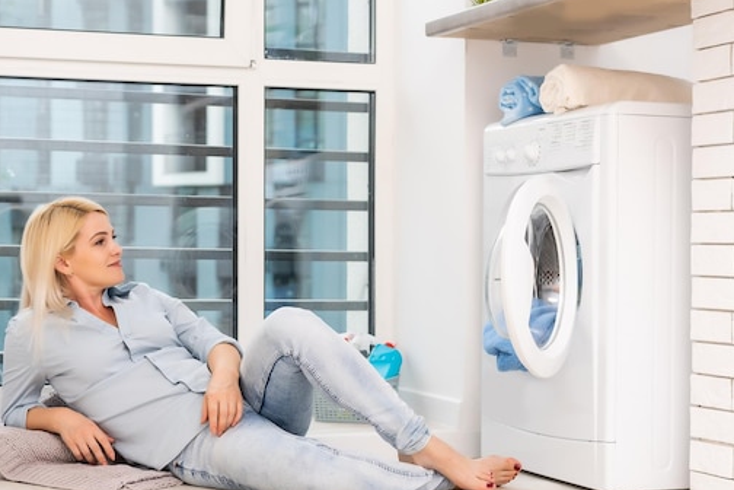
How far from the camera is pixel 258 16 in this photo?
404 centimetres

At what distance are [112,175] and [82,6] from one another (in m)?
0.48

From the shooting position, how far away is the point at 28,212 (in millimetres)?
3860

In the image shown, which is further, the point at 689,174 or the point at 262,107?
the point at 262,107

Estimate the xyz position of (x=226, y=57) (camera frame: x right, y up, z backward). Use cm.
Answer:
(-41, 54, -400)

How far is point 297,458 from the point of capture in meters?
2.90

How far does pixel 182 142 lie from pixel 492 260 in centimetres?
117

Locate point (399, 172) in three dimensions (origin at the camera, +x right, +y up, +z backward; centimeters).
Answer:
(10, 22, -418)

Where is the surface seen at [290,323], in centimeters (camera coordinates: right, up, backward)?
(-17, -17, -300)

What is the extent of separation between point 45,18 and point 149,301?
971mm

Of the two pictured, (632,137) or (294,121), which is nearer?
(632,137)

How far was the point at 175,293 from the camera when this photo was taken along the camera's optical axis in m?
4.03

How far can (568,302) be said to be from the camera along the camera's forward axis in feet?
10.5

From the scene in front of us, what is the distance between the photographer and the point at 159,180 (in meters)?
3.98

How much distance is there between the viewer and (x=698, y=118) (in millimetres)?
3025

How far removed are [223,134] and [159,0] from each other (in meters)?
0.42

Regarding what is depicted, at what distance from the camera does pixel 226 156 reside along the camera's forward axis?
4.05 meters

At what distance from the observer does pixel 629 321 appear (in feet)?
10.3

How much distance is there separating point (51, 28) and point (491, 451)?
167 cm

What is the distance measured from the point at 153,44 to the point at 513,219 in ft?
4.31

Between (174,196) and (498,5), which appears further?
(174,196)
